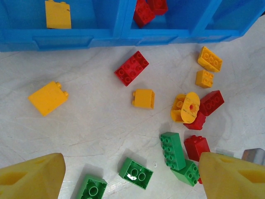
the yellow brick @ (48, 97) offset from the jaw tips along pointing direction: 0.125 meters
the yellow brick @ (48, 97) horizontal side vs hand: left
